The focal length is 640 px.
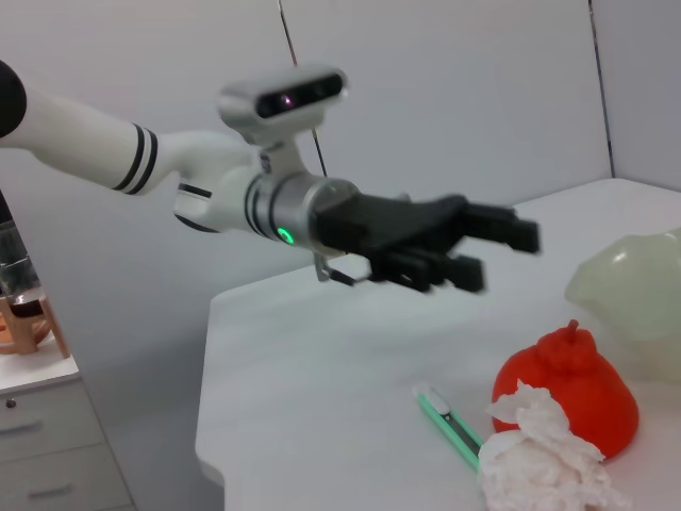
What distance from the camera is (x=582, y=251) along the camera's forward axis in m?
0.695

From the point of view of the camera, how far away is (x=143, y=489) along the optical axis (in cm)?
96.1

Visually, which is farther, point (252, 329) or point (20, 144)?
point (252, 329)

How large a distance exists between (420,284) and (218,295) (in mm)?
522

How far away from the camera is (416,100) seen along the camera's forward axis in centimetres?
86.7

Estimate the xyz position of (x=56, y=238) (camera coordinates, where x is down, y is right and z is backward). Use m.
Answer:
(-0.023, -0.375, -0.839)

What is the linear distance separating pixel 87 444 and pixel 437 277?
123.5cm

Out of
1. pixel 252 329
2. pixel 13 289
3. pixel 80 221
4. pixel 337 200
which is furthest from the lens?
pixel 13 289

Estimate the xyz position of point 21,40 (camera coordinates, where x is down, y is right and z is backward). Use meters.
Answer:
(-0.257, -0.388, -0.774)

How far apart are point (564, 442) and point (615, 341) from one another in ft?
0.608

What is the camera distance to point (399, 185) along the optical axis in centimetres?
89.7

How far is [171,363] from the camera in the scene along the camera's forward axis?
91.1 centimetres

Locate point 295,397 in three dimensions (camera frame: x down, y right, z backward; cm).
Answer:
(11.8, -4.4, -54.2)

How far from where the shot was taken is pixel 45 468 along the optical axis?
140.5 centimetres

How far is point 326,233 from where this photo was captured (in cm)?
43.8

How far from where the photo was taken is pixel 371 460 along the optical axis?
1.419 ft

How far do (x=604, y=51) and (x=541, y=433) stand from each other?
684mm

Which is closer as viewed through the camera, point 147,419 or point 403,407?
point 403,407

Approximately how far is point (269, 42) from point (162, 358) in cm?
45.3

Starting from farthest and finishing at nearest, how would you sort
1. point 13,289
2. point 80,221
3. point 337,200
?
1. point 13,289
2. point 80,221
3. point 337,200

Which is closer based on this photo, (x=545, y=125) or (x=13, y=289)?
(x=545, y=125)

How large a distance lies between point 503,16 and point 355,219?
555mm

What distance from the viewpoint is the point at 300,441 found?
1.565 ft
